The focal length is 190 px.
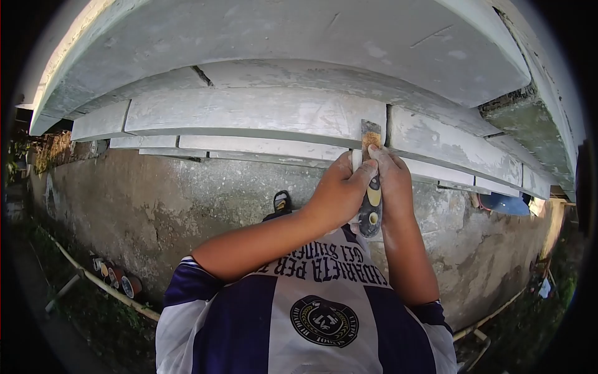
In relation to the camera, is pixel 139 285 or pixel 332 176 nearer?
pixel 332 176

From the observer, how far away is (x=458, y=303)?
5.009 ft

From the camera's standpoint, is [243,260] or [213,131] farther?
[213,131]

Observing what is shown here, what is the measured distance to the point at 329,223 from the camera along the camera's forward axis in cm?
22.8

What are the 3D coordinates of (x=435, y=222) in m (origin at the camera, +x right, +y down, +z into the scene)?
(1.231, 0.311, 1.394)

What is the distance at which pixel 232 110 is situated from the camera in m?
0.309

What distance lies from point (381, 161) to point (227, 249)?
9.87 inches

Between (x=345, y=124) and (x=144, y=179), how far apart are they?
2.041 metres

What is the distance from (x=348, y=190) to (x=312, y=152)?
1.269 ft

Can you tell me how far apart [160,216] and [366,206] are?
6.196 ft

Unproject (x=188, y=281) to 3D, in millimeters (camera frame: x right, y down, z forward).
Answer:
(-166, 140, 227)

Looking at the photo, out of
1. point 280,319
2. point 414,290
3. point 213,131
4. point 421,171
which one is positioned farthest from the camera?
point 421,171

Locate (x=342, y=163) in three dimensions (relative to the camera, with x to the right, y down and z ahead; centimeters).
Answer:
(5.8, -3.4, 25.2)

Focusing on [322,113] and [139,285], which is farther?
[139,285]

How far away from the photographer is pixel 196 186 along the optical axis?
1.414 m

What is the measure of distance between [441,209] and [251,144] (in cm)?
169.1

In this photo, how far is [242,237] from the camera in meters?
0.254

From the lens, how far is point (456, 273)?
1.502 metres

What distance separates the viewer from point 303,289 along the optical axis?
21.6 centimetres

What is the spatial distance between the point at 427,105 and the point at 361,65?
0.252 metres

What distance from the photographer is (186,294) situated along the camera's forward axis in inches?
8.17

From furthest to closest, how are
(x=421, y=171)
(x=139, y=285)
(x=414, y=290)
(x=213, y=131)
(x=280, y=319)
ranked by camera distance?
(x=139, y=285), (x=421, y=171), (x=213, y=131), (x=414, y=290), (x=280, y=319)

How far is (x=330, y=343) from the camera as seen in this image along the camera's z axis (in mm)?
141
